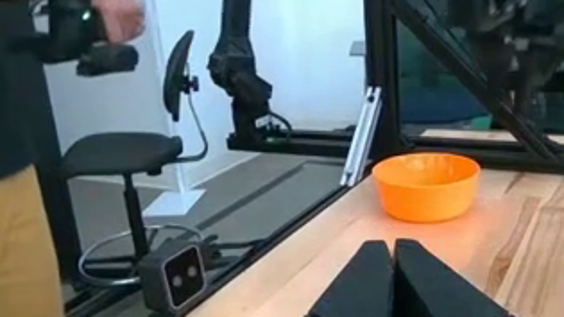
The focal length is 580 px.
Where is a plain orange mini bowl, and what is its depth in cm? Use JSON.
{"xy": [430, 197], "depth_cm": 61.0}
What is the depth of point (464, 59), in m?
0.785
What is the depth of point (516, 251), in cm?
54.4
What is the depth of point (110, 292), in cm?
210.7
